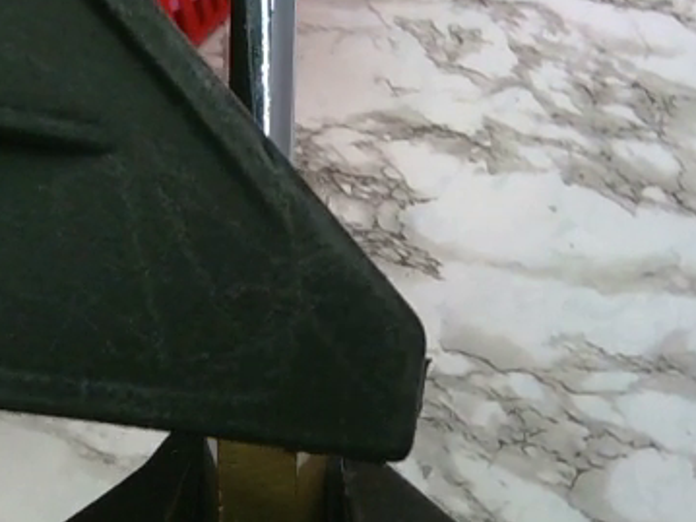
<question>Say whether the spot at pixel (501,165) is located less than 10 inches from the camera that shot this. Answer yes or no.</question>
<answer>no</answer>
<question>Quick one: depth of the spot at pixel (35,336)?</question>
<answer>2.6 inches from the camera.</answer>
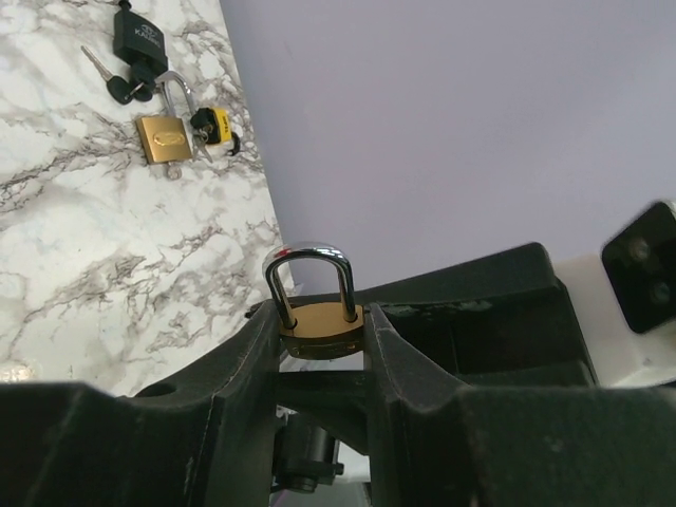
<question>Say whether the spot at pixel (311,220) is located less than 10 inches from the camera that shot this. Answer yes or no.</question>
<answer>no</answer>
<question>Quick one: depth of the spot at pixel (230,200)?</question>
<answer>23.9 inches from the camera.</answer>
